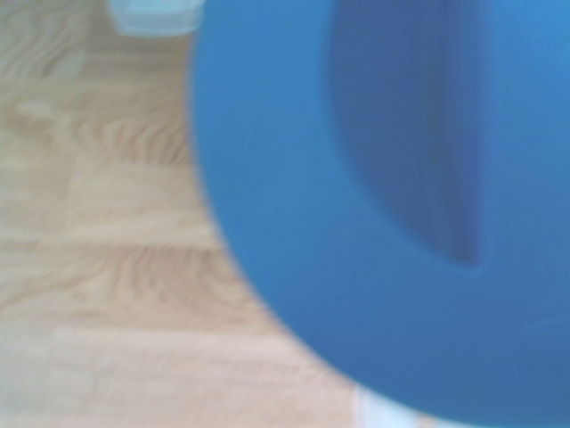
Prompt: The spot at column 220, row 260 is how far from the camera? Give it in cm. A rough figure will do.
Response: 34 centimeters

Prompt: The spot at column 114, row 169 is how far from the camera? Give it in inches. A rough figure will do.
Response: 14 inches

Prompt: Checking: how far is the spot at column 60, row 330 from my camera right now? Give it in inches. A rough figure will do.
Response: 13 inches

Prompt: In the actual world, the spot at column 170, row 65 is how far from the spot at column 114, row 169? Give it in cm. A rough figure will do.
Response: 8 centimeters

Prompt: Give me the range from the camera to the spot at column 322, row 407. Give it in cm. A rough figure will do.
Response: 33 centimeters

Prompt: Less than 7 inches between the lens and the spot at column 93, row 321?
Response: No

